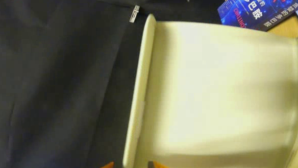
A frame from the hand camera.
Depth reading at pixel (72,163) in cm? 62.0 centimeters
What is the true 3D distance from pixel (164,116) to pixel (74,141) in cm? 62.8 centimeters
depth of pixel (164,116)
I need it in cm. 17.1 centimeters
